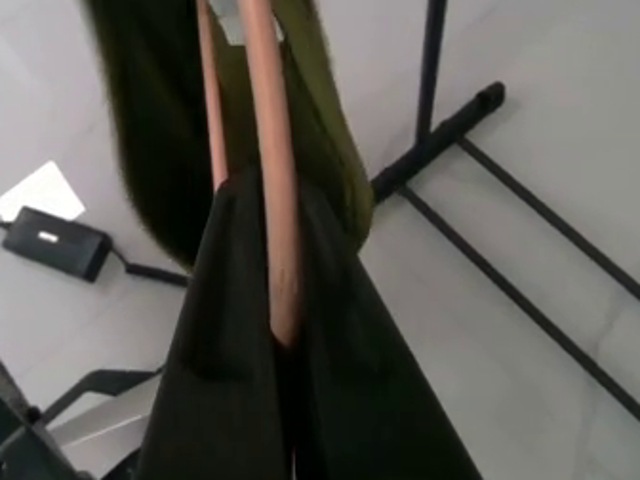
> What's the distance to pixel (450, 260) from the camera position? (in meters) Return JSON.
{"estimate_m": 1.1}
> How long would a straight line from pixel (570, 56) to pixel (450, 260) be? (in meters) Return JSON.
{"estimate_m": 0.5}
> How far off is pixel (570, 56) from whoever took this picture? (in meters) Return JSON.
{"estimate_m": 1.2}
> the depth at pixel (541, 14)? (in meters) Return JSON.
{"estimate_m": 1.3}
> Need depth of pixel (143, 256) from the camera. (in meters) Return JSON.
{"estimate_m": 1.1}
